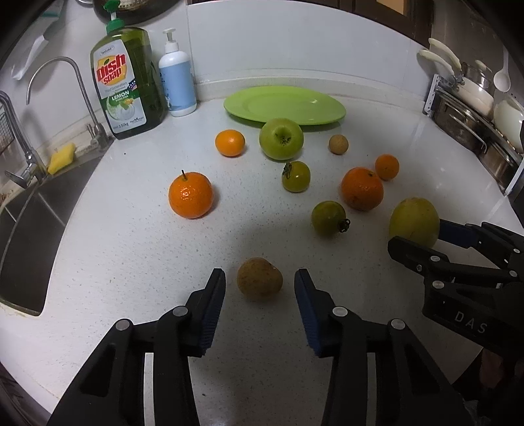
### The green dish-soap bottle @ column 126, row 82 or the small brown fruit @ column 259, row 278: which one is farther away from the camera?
the green dish-soap bottle

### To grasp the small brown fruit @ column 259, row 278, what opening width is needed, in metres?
around 0.028 m

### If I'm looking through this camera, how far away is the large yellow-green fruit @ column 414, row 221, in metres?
around 0.123 m

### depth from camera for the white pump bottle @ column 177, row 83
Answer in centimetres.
around 28.0 cm

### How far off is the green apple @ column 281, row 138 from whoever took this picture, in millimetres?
around 199 mm

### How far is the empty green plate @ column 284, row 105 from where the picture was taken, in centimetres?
around 33.7 cm

